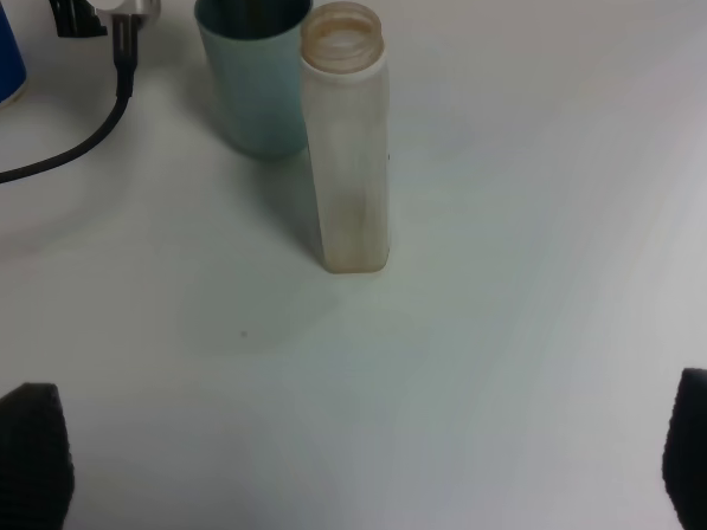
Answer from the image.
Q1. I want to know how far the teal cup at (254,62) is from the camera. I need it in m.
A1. 0.407 metres.

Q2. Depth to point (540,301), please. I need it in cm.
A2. 39.8 centimetres.

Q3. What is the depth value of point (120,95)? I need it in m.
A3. 0.416 metres.

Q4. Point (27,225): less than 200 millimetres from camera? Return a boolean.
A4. False

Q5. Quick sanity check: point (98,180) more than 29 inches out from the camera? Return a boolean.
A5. False

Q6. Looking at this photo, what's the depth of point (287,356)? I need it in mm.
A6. 376 millimetres.

